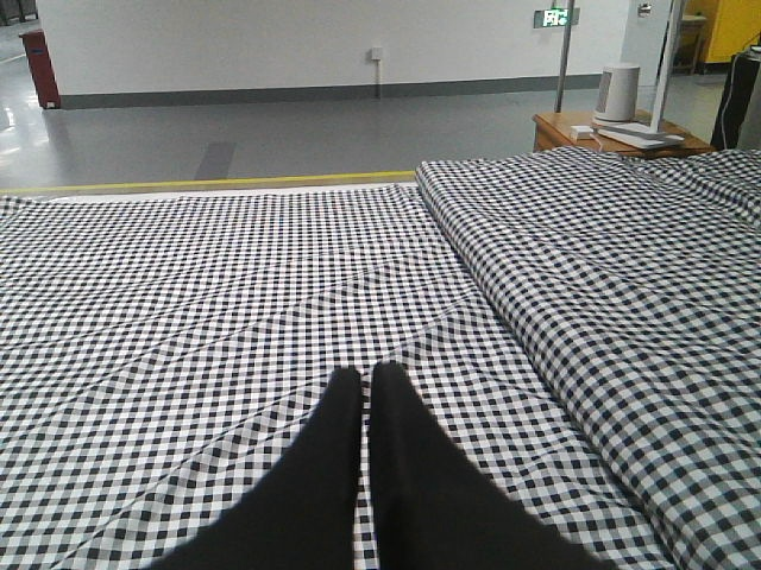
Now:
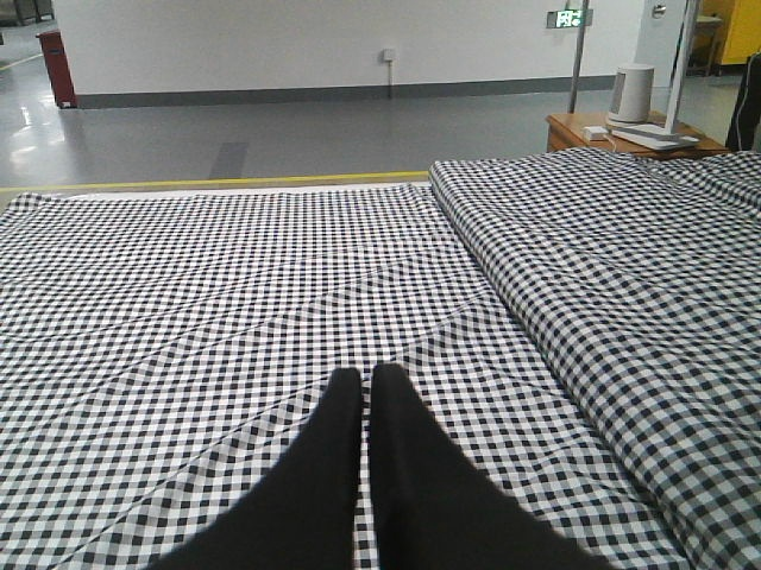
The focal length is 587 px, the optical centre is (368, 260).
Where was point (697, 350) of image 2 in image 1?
[683, 352]
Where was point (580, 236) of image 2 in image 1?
[567, 237]
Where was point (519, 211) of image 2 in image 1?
[505, 212]
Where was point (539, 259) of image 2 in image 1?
[525, 260]
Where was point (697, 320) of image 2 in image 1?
[683, 320]
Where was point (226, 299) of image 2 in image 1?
[210, 304]
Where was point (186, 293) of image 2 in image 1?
[168, 298]
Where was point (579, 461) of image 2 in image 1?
[566, 465]
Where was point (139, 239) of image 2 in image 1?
[121, 242]
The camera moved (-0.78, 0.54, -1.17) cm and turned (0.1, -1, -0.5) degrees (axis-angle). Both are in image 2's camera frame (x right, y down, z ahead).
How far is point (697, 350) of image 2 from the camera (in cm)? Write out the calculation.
Match in image 1: (683, 352)
Lens distortion: small
With the camera's turn undone = (683, 352) rotated by (-0.1, 1, 0.5) degrees = (696, 357)
Shift in y = 357 - 350 = 7 px, too small to triangulate
Depth by eye ~ 72.4 cm
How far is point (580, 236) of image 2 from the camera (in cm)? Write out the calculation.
Match in image 1: (567, 237)
Lens distortion: small
With the camera's turn undone = (567, 237) rotated by (-0.1, 1, 0.5) degrees = (579, 240)
Shift in y = 240 - 236 = 4 px, too small to triangulate
Depth by eye ~ 104.5 cm
